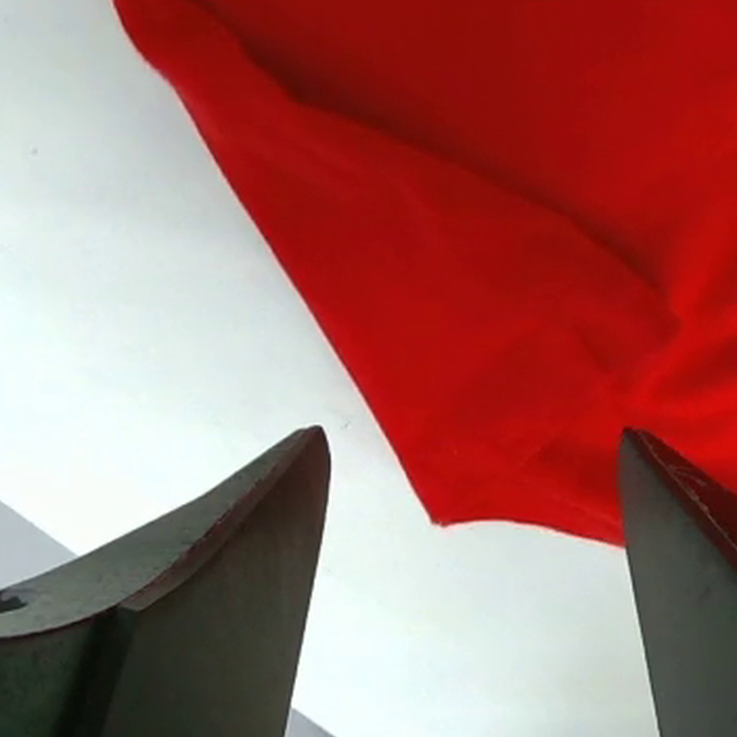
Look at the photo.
Q1. Compute the depth of the red cloth at x=721, y=143 in camera coordinates.
1. 24 cm 2. 4 cm 3. 13 cm 4. 7 cm
A1. 3.

Q2. Looking at the gripper, is the red cloth at x=721, y=143 off to its left or its right?
1. right 2. left
A2. 1.

